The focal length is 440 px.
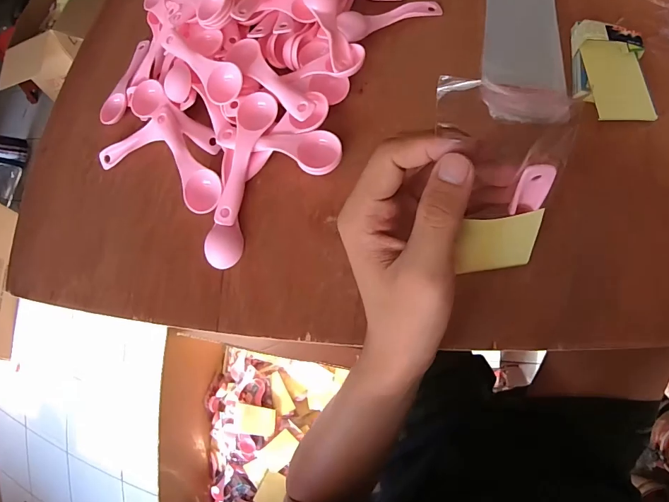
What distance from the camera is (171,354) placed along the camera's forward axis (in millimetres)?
822

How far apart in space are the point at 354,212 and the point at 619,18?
15.41 inches

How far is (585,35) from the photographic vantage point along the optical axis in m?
0.313

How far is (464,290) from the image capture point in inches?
12.13

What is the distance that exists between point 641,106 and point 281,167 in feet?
1.055

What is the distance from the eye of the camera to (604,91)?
308 mm

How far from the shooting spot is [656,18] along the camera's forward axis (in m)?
0.341

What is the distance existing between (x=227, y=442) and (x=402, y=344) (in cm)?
90.3

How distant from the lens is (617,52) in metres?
0.317

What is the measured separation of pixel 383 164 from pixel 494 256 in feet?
0.374

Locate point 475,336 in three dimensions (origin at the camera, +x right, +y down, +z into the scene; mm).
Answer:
(100, 63, 301)

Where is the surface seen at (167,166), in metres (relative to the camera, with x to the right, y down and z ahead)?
(-0.170, -0.077, 0.405)

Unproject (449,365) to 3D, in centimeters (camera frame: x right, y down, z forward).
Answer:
(15.8, 16.4, 59.6)

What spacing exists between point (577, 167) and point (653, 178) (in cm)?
7.3

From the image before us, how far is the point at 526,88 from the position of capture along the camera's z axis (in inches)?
13.34

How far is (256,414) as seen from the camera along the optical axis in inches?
36.44

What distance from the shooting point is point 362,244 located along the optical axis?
21.0cm
